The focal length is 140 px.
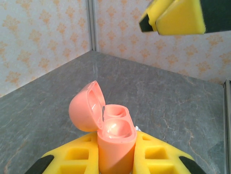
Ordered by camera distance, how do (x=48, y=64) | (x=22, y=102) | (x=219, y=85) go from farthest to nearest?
(x=48, y=64)
(x=219, y=85)
(x=22, y=102)

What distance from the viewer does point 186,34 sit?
0.125 metres

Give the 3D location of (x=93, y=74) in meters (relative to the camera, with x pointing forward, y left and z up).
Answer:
(0.648, 0.090, 0.057)

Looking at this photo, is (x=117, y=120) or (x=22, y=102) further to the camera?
(x=22, y=102)

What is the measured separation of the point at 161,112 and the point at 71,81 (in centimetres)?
37.5

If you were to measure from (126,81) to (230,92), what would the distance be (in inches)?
16.06

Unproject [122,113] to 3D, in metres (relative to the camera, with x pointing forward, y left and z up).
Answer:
(0.101, -0.006, -0.018)

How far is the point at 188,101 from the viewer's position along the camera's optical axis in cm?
50.7

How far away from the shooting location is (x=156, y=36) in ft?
2.249

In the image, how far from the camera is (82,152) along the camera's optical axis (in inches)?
2.74

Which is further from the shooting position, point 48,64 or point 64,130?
point 48,64

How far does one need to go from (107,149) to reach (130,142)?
11 mm

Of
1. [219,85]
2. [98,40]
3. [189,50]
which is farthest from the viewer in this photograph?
[98,40]

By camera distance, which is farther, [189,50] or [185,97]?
[189,50]

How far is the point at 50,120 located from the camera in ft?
1.422

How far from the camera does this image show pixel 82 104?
0.067 m

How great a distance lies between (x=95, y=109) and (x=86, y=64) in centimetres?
67.6

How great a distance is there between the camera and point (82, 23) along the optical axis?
2.592ft

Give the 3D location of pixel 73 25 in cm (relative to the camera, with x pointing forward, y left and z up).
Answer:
(74.3, 21.2, 32.2)

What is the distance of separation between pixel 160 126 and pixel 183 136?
64 mm

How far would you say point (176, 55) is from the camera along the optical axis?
2.234ft

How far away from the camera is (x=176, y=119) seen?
440 millimetres

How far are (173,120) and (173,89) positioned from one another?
0.555 feet
